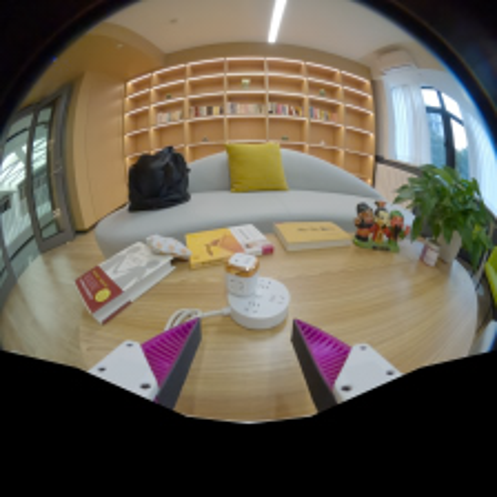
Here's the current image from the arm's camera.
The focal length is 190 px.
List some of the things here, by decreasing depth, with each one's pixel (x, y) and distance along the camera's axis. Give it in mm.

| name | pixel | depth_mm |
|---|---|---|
| wooden bookshelf | [196, 107] | 2170 |
| gray sofa | [318, 189] | 1361 |
| yellow pillow | [256, 167] | 1219 |
| black bag | [160, 180] | 892 |
| tan book | [296, 236] | 499 |
| colorful figurine | [380, 227] | 475 |
| colorful figurine | [364, 220] | 469 |
| colorful figurine | [396, 231] | 460 |
| white patterned pouch | [160, 245] | 383 |
| red and white book | [109, 287] | 286 |
| white round power strip | [267, 307] | 277 |
| small jar | [242, 269] | 266 |

